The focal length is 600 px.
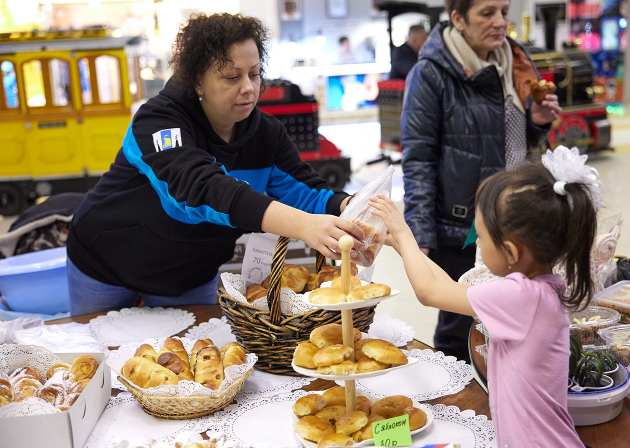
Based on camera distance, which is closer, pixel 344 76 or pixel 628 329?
pixel 628 329

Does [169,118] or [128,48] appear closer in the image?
[169,118]

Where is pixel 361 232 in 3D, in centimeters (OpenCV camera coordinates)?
(10, 2, 129)

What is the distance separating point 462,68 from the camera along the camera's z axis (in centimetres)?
230

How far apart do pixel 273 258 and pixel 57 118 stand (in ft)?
19.3

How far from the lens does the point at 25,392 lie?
1324 millimetres

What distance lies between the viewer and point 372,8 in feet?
41.4

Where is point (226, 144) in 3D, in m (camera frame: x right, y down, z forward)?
(-0.27, -0.24, 1.85)

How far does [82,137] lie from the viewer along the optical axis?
21.5 feet

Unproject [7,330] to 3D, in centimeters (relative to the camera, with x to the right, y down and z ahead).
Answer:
(-91, 31, 177)

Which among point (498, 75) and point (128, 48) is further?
point (128, 48)

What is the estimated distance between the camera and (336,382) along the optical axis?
1.47 m

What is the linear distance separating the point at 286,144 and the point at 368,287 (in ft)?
3.35

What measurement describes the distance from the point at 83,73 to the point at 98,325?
5186mm

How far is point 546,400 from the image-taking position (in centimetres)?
108

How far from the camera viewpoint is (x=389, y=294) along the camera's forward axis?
1.14 metres

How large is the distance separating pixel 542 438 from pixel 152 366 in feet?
2.74

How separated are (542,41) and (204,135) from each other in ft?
38.6

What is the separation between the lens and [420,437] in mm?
1221

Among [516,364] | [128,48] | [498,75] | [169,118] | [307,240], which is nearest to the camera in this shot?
[516,364]

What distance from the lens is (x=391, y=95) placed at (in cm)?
773

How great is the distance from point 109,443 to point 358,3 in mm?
12530

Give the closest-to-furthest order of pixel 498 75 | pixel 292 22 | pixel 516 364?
pixel 516 364 < pixel 498 75 < pixel 292 22
